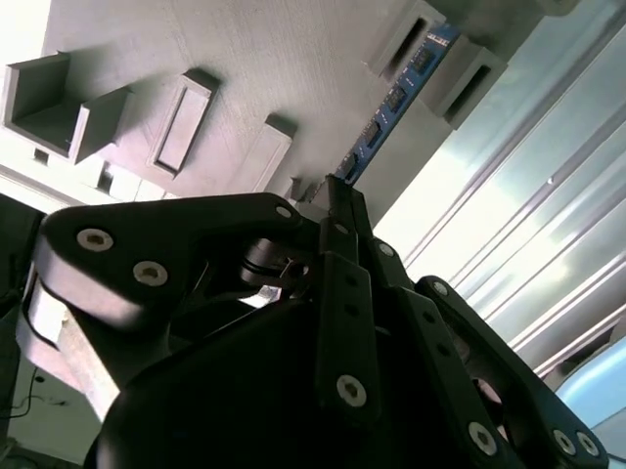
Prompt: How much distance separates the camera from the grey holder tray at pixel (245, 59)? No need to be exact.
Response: 8in.

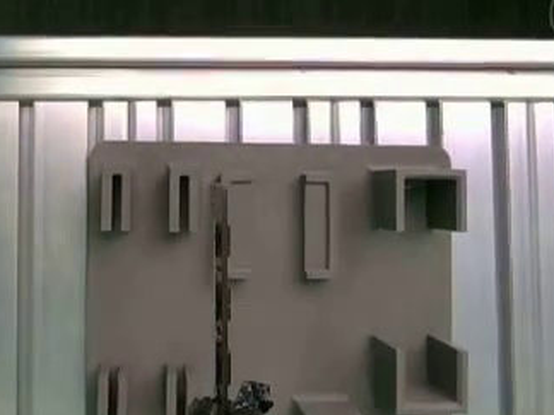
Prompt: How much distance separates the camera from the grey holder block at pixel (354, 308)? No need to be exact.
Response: 16in.

